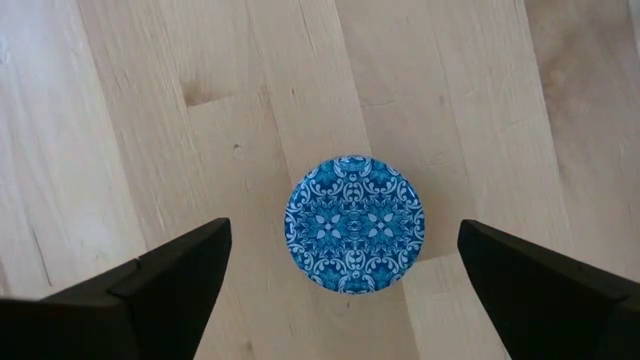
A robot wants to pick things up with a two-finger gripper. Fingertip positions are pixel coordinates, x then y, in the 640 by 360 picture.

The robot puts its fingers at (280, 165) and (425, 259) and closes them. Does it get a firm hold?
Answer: Yes

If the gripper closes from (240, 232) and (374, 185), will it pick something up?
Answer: No

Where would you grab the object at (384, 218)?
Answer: [[273, 222], [431, 206]]

